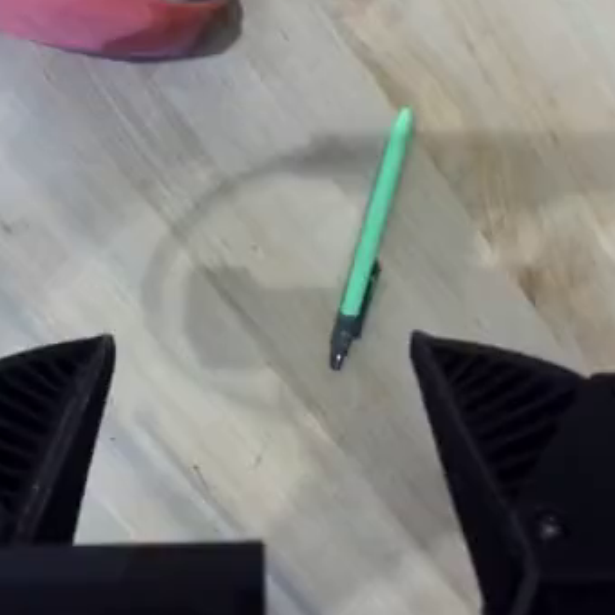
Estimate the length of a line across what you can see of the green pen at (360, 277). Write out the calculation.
Real size ≈ 14.7 cm
Endpoints: (335, 370), (409, 107)
Size in pixels = sqrt((409 - 335)^2 + (370 - 107)^2) = 273 px
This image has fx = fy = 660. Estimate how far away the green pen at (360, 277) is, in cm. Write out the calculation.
Distance = focal length * real size / size in pixels = 660 * 14.7 / 273 = 35.5 cm
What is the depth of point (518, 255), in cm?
35.6
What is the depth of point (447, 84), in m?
0.339
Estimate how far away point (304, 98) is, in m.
0.347
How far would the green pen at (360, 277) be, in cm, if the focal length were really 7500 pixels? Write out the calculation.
Distance = focal length * real size / size in pixels = 7500 * 14.7 / 273 = 403.8 cm
